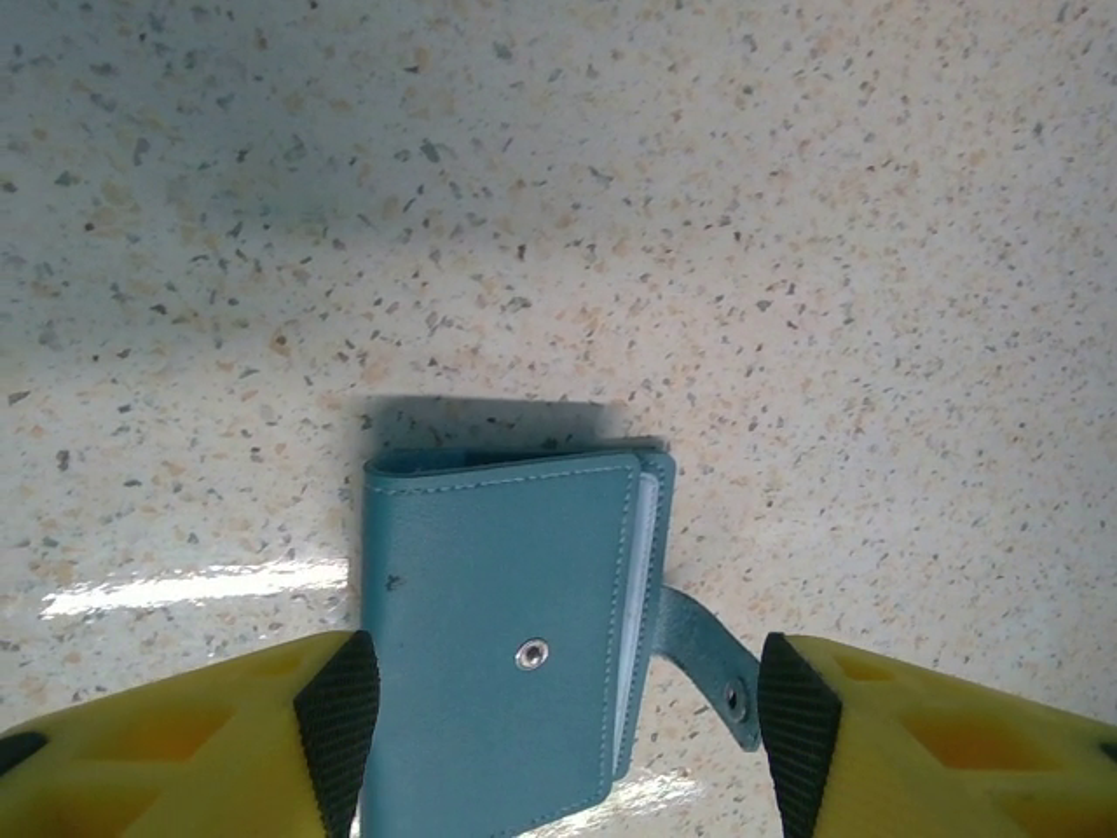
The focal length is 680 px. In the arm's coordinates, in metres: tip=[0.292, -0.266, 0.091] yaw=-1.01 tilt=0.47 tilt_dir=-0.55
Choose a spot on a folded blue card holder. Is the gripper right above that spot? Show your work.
Folded blue card holder: at (507, 629)
Where the gripper would land: (452, 506)
Gap right in the picture ≈ 0.012 m
Gap up in the picture ≈ -0.035 m
Picture right, in the arm's axes = (cos(yaw), sin(yaw)) = (cos(-1.01), sin(-1.01)) = (0.532, -0.847)
Picture up, in the arm's axes = (-sin(yaw), cos(yaw)) = (0.847, 0.532)
Move = gap right × picture right + gap up × picture up = 0.012 × (0.532, -0.847) + (-0.035) × (0.847, 0.532) = (-0.023, -0.029) m
Goal = tip + move = (0.292, -0.266) + (-0.023, -0.029) = (0.269, -0.295) m
Distance to move = √((-0.023)² + (-0.029)²) = 0.037 m
Lined up (within 0.02 m)? 0.037 ≥ 0.02, so no
